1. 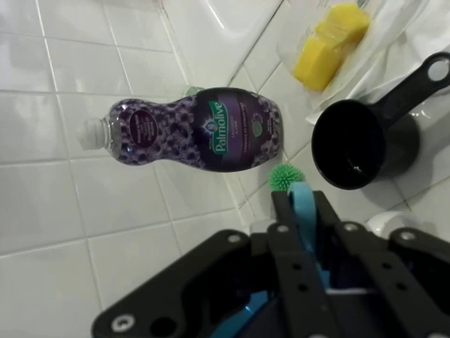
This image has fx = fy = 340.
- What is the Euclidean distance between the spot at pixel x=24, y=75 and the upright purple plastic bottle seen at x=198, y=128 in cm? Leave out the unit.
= 29.1
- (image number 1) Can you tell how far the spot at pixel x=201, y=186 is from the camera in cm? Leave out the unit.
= 53.8
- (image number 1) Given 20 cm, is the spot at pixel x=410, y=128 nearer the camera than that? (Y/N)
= N
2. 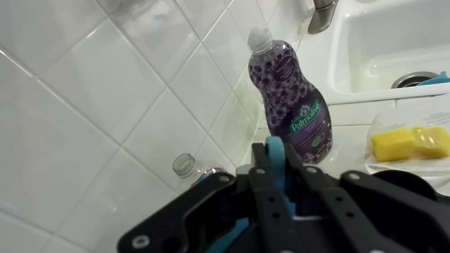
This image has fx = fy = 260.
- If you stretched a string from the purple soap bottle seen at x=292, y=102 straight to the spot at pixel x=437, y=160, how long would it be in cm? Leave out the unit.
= 19.7
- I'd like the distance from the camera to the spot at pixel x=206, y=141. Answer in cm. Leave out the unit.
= 44.3
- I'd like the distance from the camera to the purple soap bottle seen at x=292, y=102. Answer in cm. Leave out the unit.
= 35.8
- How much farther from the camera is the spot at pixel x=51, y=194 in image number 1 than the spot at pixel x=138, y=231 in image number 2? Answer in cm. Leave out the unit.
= 33.9
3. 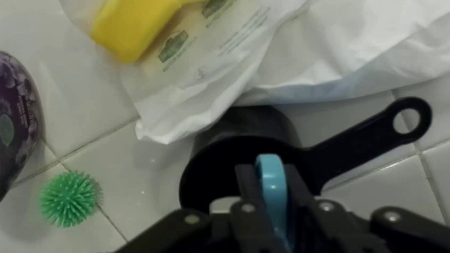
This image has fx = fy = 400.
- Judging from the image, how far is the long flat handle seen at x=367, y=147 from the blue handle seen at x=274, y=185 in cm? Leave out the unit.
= 7.6
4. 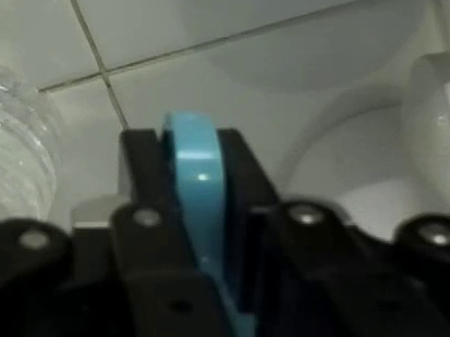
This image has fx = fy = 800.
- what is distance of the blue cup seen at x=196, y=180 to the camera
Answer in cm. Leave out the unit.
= 15.3
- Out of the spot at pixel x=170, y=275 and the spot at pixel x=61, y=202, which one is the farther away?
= spot at pixel x=61, y=202
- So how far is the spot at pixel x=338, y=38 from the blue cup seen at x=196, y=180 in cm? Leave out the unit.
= 14.3
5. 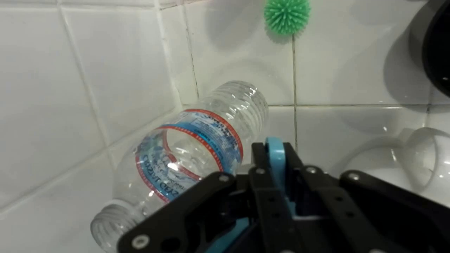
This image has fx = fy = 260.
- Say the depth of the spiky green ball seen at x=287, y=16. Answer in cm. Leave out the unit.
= 21.2
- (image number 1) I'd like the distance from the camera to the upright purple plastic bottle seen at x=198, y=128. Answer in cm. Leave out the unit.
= 37.8
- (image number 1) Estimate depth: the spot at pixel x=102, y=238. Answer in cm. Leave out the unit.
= 42.9
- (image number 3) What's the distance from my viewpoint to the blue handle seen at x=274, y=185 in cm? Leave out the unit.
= 15.2
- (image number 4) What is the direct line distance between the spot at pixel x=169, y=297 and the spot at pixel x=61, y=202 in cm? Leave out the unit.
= 22.7
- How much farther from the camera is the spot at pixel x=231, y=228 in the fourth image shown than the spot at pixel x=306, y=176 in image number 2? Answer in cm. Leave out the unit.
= 3.0
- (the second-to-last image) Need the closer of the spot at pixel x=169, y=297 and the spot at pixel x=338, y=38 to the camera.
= spot at pixel x=169, y=297
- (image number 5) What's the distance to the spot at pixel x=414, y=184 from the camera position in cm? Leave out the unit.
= 18.6
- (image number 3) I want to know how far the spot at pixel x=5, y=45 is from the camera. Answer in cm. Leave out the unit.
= 25.3
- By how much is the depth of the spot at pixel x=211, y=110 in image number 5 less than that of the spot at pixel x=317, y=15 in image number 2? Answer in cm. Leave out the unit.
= 54.3
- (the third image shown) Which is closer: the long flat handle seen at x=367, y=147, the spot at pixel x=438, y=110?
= long flat handle seen at x=367, y=147
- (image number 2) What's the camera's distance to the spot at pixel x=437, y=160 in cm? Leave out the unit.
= 33.0
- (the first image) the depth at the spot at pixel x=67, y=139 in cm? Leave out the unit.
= 47.4
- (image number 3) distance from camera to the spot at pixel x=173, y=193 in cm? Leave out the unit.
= 29.3
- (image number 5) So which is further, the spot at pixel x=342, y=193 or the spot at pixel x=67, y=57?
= spot at pixel x=67, y=57
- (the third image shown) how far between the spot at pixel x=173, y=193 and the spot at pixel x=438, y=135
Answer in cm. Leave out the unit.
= 18.3
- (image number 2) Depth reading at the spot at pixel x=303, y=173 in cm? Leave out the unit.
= 12.5
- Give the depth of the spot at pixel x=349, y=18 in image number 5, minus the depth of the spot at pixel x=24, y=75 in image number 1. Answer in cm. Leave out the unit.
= -27.5
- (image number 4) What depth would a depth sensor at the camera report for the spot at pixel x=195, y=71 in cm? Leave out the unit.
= 28.7
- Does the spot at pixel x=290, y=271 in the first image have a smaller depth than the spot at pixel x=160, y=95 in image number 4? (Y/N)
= Y
